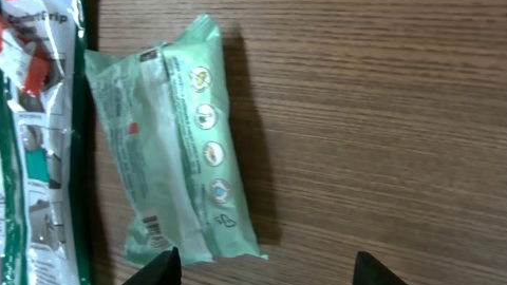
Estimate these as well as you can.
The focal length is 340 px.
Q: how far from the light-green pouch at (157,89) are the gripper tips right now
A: 4.5 inches.
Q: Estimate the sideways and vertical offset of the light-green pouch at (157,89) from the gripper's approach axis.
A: Left: 2.2 inches, up: 0.9 inches.
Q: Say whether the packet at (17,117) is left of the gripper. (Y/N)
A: Y.
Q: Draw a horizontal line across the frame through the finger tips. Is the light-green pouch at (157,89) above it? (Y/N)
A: Y.
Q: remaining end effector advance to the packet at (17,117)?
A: 5.7 inches.
